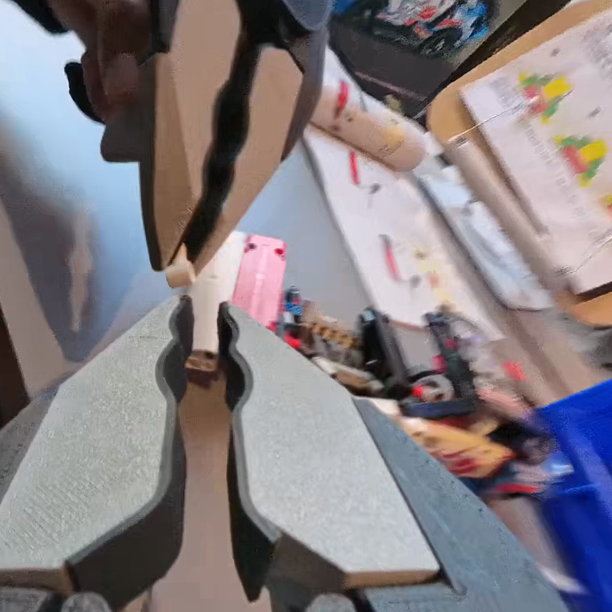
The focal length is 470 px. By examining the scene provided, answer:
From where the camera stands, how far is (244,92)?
0.583ft

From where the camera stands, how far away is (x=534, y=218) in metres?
0.616

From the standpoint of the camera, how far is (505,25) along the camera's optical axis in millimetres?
691

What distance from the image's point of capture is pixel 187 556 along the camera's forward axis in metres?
0.177

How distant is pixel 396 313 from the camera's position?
0.430 meters

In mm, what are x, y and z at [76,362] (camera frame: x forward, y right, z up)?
(190, -102, -25)

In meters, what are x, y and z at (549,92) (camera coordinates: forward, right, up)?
(0.646, 0.262, 0.237)

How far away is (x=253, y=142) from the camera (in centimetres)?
17.6

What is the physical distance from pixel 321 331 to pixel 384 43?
0.658 m

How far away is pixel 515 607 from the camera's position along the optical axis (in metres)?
0.064

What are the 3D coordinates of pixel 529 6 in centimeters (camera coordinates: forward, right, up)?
(68.1, 24.9, 35.2)

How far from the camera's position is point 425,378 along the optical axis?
29.5cm

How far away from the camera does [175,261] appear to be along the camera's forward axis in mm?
154
